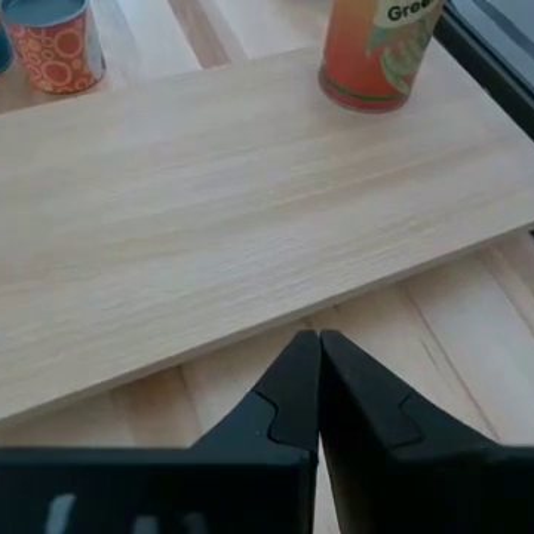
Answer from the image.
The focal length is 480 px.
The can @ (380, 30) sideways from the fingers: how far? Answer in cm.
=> My estimate is 5.1 cm right.
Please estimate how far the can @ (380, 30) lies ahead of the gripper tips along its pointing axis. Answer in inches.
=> Approximately 8.5 in.
